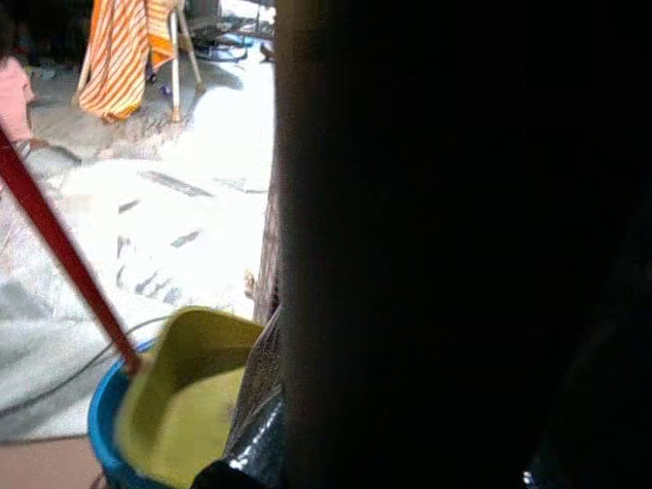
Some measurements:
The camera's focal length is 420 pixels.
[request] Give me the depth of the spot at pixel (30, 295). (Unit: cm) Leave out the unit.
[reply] 104.1
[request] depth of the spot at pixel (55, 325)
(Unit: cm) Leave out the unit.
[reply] 98.1
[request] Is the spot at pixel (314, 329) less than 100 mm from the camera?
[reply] yes
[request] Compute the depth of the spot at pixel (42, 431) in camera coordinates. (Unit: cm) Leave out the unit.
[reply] 79.8
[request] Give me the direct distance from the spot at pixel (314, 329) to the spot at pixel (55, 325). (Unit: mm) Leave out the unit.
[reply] 1126
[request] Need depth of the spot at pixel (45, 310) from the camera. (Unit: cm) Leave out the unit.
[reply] 101.2
